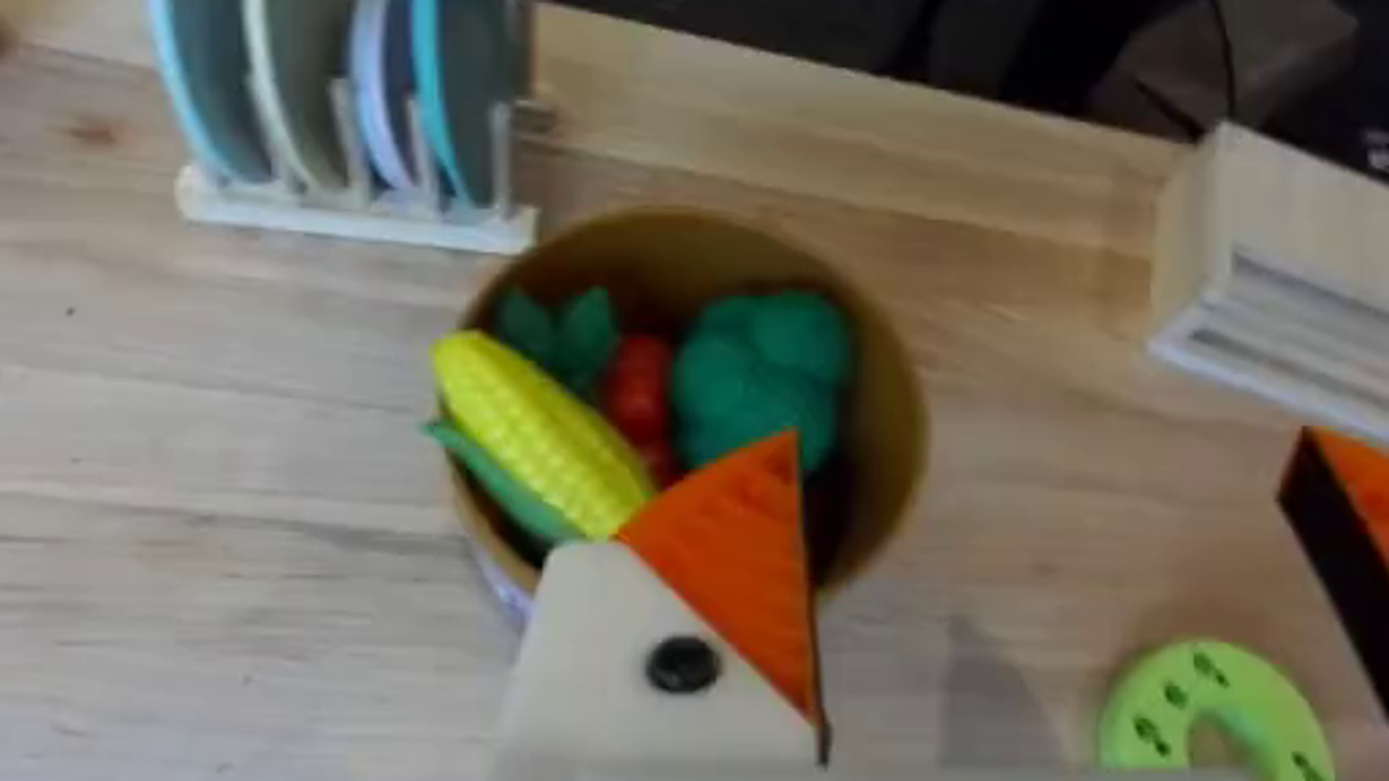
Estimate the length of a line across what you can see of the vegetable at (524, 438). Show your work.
Physical size ≈ 3.1 cm
Edge pixels: (483, 480), (569, 394)
Apparent size = √((569 - 483)² + (480 - 394)²) = 122 px
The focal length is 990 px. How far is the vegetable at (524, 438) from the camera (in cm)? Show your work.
Distance = focal length × physical size / apparent size = 990 × 3.1 / 122 = 25.2 cm
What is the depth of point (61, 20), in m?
0.398
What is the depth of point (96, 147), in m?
0.378
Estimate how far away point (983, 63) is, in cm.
186.3
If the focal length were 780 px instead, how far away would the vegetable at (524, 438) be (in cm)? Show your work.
Distance = focal length × physical size / apparent size = 780 × 3.1 / 122 = 19.8 cm
